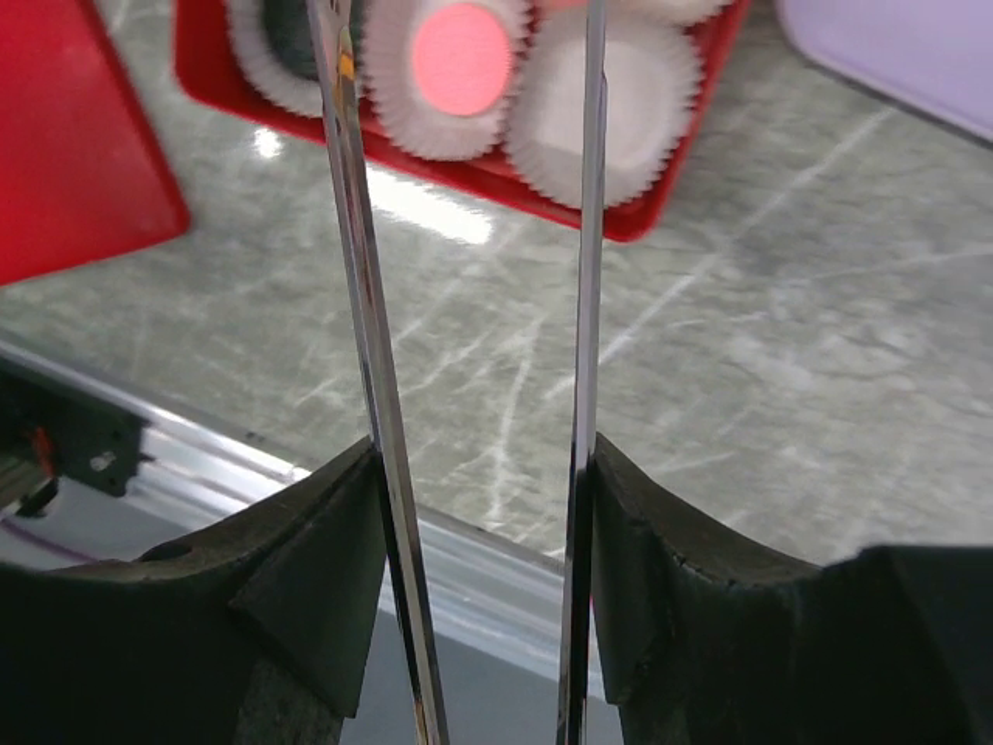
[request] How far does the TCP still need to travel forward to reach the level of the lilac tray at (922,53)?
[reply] Roughly 0.172 m.
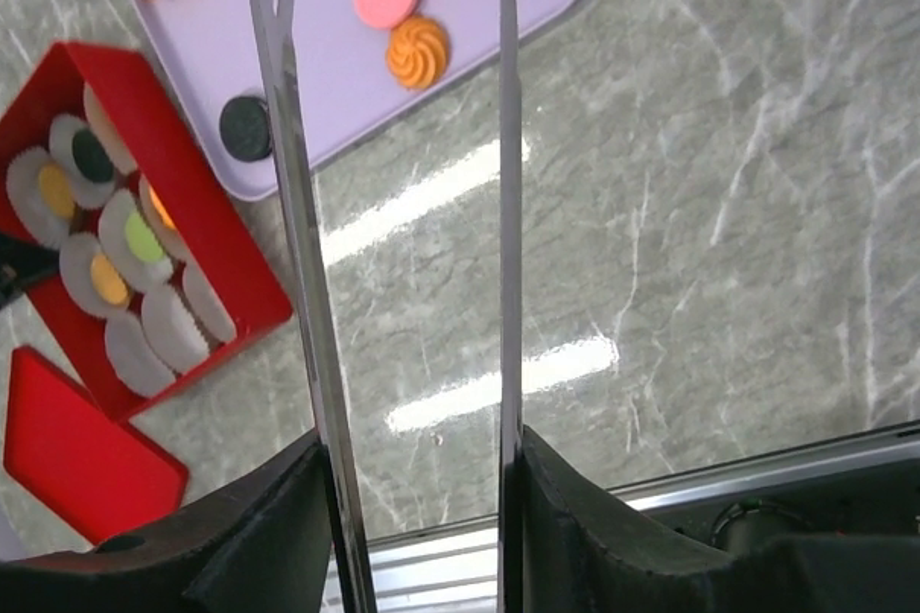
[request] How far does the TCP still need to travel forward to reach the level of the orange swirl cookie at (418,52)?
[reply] Roughly 0.300 m.
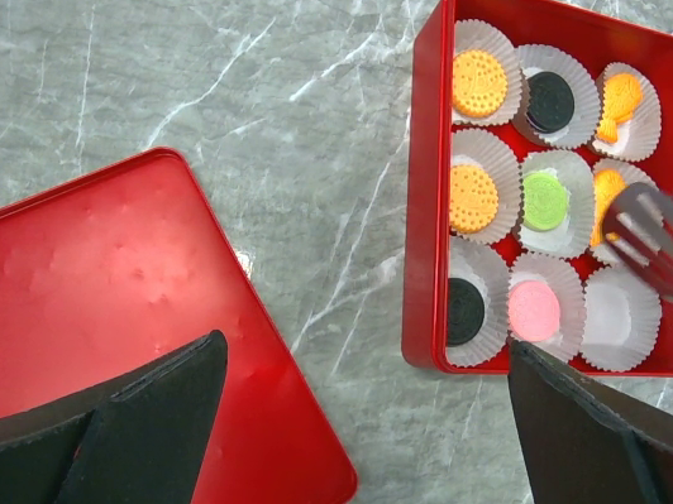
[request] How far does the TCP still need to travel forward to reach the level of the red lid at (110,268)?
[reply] Roughly 0.110 m.
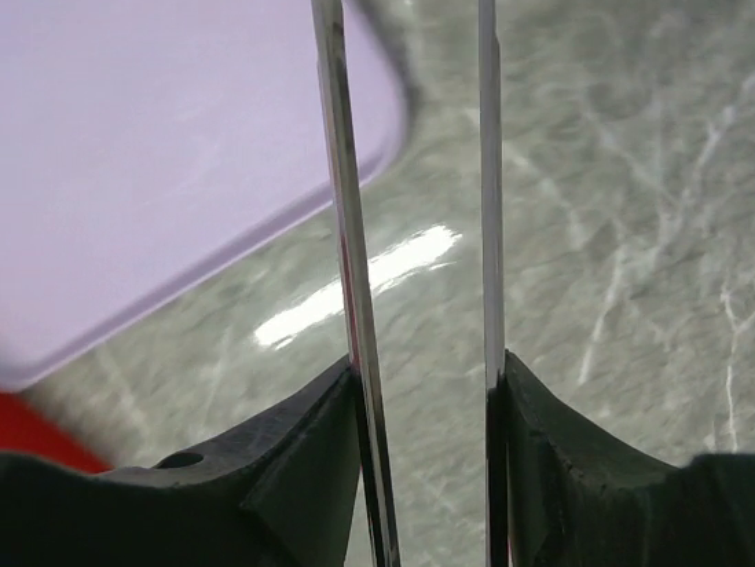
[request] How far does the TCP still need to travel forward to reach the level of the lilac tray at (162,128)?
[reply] Roughly 0.130 m.
